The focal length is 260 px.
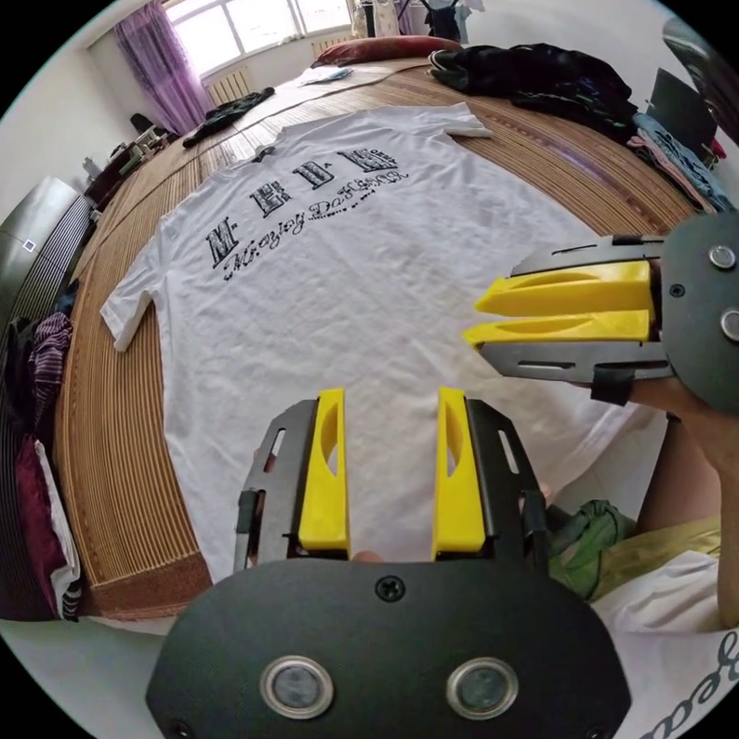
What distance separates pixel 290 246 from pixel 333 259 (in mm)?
93

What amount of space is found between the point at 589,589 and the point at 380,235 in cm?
82.9

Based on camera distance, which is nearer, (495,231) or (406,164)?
(495,231)

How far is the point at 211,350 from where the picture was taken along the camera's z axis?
36.3 cm

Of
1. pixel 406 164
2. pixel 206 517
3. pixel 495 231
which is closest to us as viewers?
pixel 206 517

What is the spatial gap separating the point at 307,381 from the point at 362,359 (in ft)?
0.23

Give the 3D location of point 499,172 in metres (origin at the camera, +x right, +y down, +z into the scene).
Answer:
(0.244, -0.393, 0.398)

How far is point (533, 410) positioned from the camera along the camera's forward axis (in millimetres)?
251

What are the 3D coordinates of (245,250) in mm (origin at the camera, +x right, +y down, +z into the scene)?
(-226, -218, 430)

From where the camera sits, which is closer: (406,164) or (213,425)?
(213,425)

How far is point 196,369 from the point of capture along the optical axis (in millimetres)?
355

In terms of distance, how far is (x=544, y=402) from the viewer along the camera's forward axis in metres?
0.25

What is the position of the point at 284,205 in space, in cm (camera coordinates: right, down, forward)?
(-16.9, -32.2, 45.5)

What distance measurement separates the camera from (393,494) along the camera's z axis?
0.813ft

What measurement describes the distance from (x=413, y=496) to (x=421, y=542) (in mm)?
49

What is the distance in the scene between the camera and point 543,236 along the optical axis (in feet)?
1.07

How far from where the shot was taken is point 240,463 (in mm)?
291

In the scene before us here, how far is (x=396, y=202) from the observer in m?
0.40

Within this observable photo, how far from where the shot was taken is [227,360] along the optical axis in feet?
1.15

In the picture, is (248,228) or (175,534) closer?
(175,534)

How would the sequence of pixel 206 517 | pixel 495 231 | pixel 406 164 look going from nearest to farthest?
pixel 206 517
pixel 495 231
pixel 406 164

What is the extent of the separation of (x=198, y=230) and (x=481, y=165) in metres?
0.64

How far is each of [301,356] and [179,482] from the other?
0.24m
